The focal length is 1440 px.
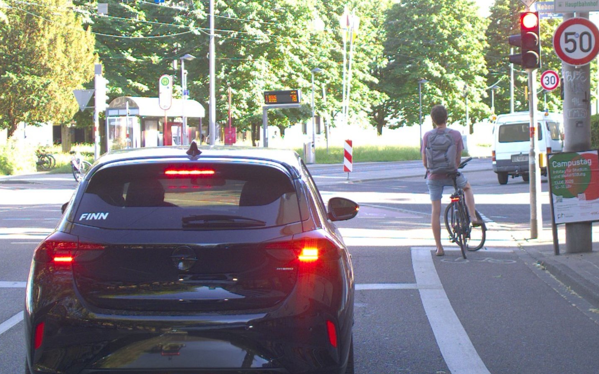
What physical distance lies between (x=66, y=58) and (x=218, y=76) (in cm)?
1326

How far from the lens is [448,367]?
31.1 feet

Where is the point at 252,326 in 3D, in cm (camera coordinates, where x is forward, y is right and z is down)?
(690, -23, 67)

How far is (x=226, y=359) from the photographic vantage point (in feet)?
22.6

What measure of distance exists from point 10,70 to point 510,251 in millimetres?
38840

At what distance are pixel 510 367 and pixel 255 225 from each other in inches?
123

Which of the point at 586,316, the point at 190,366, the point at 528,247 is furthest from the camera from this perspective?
the point at 528,247

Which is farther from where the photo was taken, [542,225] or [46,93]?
[46,93]

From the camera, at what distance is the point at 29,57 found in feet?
209

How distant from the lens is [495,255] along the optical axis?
59.4 feet

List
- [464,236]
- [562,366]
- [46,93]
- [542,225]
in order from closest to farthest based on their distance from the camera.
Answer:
[562,366], [464,236], [542,225], [46,93]

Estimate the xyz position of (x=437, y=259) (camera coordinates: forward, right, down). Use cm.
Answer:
(1747, 168, 88)

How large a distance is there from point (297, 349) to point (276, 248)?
0.51 metres

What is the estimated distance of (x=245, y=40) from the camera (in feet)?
250

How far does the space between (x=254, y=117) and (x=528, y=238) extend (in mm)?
55208

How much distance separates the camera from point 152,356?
694 cm

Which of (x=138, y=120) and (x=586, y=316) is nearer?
(x=586, y=316)

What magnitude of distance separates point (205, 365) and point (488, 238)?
1472 cm

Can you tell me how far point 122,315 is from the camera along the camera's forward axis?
6875 millimetres

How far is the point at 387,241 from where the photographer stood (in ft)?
66.6

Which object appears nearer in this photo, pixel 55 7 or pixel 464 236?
pixel 464 236

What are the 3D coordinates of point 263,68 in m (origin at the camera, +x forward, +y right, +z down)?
(75.39, -1.87, -6.22)

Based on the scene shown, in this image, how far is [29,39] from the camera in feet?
208
